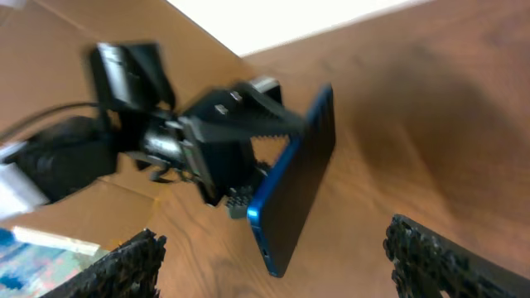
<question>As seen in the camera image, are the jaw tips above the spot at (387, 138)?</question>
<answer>no</answer>
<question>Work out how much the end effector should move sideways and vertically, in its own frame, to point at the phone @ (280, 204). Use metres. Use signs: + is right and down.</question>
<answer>[+0.011, +0.033]</answer>
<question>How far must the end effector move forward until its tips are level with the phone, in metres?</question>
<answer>0.070</answer>
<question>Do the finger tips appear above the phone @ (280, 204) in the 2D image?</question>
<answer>no</answer>
